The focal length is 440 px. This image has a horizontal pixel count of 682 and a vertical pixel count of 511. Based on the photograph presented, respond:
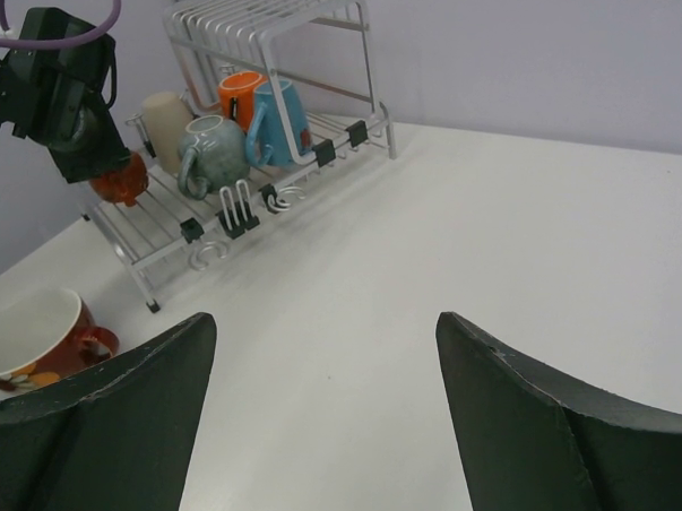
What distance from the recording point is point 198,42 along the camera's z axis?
602mm

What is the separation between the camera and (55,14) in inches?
15.29

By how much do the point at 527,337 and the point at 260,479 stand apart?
27.4 cm

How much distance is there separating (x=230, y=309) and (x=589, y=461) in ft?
1.586

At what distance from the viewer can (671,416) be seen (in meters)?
0.068

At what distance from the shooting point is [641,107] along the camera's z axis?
0.579m

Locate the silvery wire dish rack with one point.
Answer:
(367,53)

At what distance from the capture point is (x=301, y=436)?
0.386 meters

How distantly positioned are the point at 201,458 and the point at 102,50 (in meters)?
0.392

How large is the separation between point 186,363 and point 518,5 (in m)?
0.640

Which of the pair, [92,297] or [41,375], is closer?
[41,375]

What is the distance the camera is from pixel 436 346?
1.418 ft

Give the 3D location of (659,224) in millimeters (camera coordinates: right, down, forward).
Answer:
(360, -35, 500)

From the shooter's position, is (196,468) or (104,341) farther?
(104,341)

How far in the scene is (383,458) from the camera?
1.181 ft

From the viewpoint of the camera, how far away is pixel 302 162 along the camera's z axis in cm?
58.1

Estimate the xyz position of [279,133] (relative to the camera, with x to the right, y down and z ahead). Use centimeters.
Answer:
(-8.5, -16.8, 61.4)

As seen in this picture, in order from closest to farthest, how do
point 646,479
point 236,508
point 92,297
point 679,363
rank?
point 646,479
point 236,508
point 679,363
point 92,297
